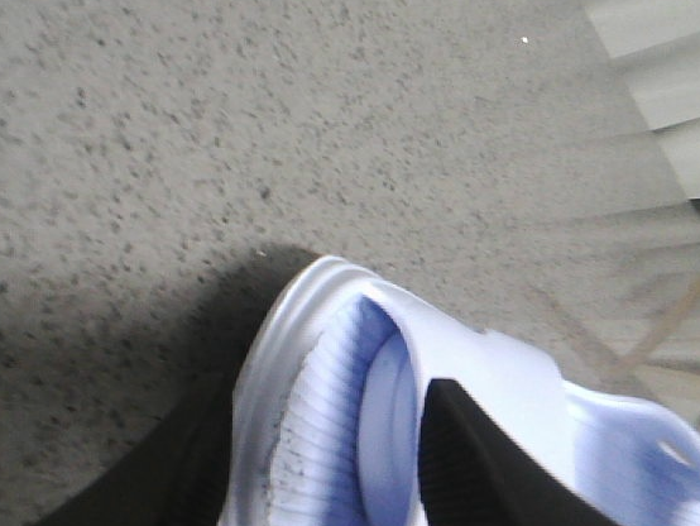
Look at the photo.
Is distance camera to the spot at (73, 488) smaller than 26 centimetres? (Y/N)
Y

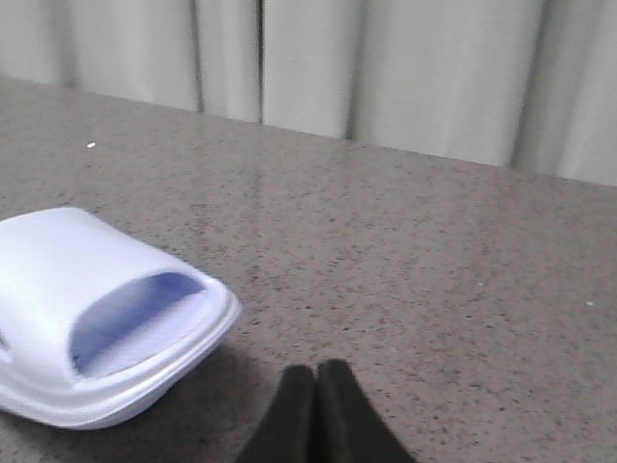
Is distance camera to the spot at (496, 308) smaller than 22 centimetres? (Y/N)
N

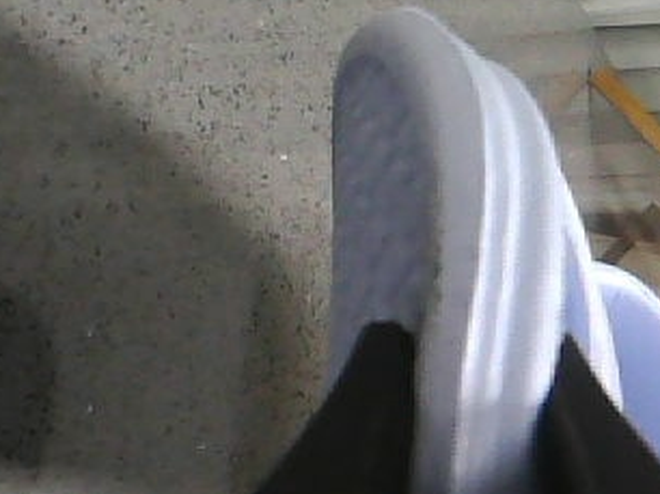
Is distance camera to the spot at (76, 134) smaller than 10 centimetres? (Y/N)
N

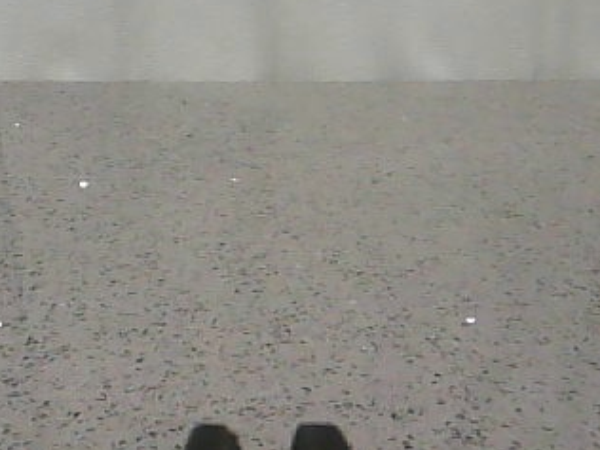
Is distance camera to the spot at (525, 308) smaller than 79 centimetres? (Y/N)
Y

